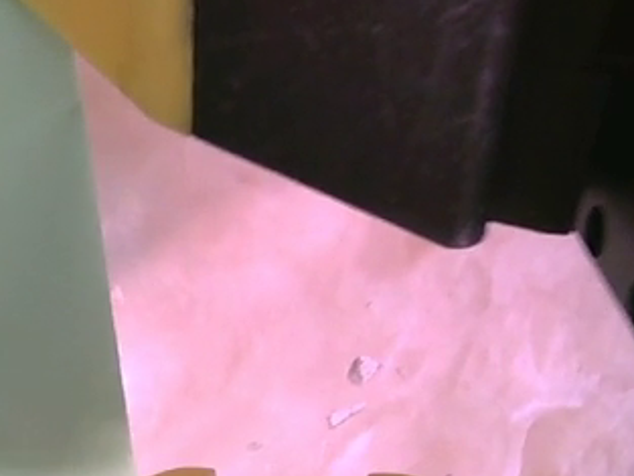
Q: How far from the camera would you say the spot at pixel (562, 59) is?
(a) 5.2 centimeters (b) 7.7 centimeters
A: b
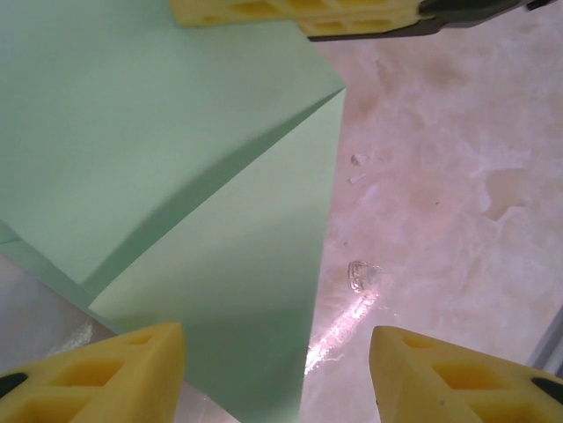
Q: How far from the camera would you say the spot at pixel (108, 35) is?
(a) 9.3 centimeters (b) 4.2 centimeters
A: a
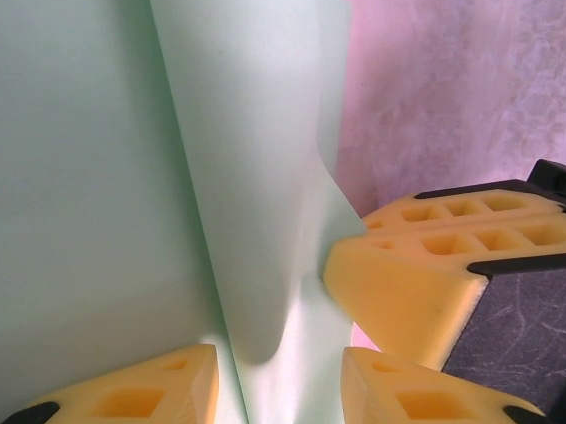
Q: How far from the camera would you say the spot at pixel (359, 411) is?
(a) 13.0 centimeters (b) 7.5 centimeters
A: b
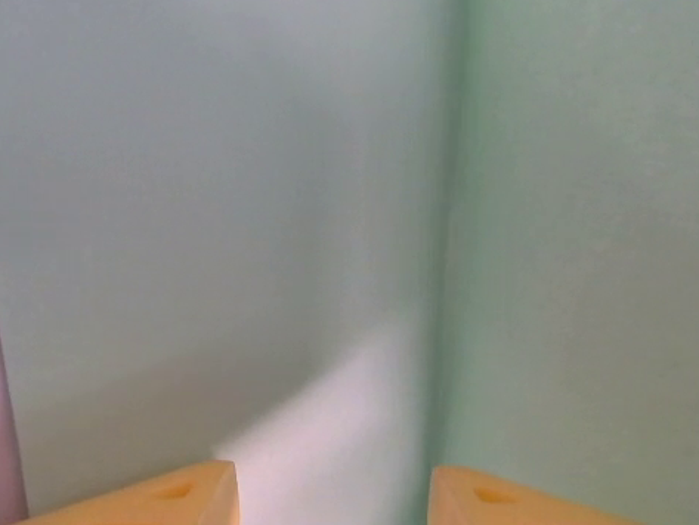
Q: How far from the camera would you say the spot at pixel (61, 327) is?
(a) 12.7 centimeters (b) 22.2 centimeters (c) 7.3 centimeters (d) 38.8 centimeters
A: c
